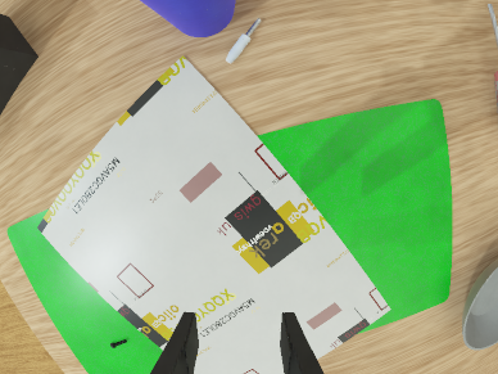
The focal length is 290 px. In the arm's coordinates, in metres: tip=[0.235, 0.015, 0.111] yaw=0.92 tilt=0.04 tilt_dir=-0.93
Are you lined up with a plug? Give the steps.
Plug: at (241, 43)
Where the gripper would land: (242, 248)
Error right in the picture ≈ 0.000 m
Error up in the picture ≈ 0.161 m
Picture right, in the arm's axes = (cos(yaw), sin(yaw)) = (cos(0.92), sin(0.92)) = (0.606, 0.796)
Picture up, in the arm's axes = (-sin(yaw), cos(yaw)) = (-0.796, 0.606)
Move = error right * picture right + error up * picture up = 0.000 * (0.606, 0.796) + 0.161 * (-0.796, 0.606) = (-0.128, 0.098) m
Goal = tip + move = (0.235, 0.015) + (-0.128, 0.098) = (0.107, 0.113) m
Distance to move = sqrt((-0.128)^2 + 0.098^2) = 0.161 m
Lined up (within 0.02 m)? 0.161 >= 0.02, so no
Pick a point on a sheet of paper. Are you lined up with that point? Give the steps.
Sheet of paper: at (207, 237)
Where the gripper would land: (242, 248)
Error right in the picture ≈ -0.029 m
Error up in the picture ≈ 0.010 m
Picture right, in the arm's axes = (cos(yaw), sin(yaw)) = (cos(0.92), sin(0.92)) = (0.606, 0.796)
Picture up, in the arm's axes = (-sin(yaw), cos(yaw)) = (-0.796, 0.606)
Move = error right * picture right + error up * picture up = -0.029 * (0.606, 0.796) + 0.010 * (-0.796, 0.606) = (-0.026, -0.017) m
Goal = tip + move = (0.235, 0.015) + (-0.026, -0.017) = (0.209, -0.002) m
Distance to move = sqrt((-0.026)^2 + (-0.017)^2) = 0.031 m
Lined up (within 0.02 m)? 0.031 >= 0.02, so no
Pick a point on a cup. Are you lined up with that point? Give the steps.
Cup: at (186, 0)
Where the gripper would land: (242, 248)
Error right in the picture ≈ -0.025 m
Error up in the picture ≈ 0.161 m
Picture right, in the arm's axes = (cos(yaw), sin(yaw)) = (cos(0.92), sin(0.92)) = (0.606, 0.796)
Picture up, in the arm's axes = (-sin(yaw), cos(yaw)) = (-0.796, 0.606)
Move = error right * picture right + error up * picture up = -0.025 * (0.606, 0.796) + 0.161 * (-0.796, 0.606) = (-0.143, 0.078) m
Goal = tip + move = (0.235, 0.015) + (-0.143, 0.078) = (0.092, 0.093) m
Distance to move = sqrt((-0.143)^2 + 0.078^2) = 0.163 m
Lined up (within 0.02 m)? 0.163 >= 0.02, so no
